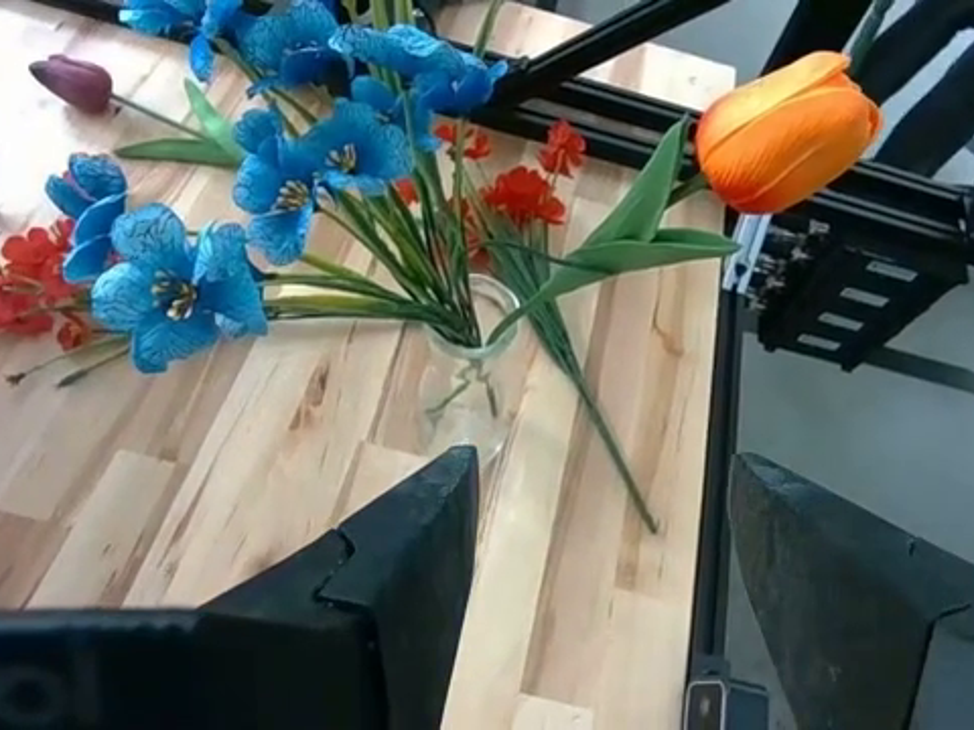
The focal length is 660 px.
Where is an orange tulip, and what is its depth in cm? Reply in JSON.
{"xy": [786, 130], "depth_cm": 16.6}
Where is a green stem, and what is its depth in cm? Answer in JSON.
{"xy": [132, 104], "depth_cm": 50.4}
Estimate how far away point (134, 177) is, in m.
0.479
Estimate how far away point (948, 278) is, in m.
0.588
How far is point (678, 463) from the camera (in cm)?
44.7
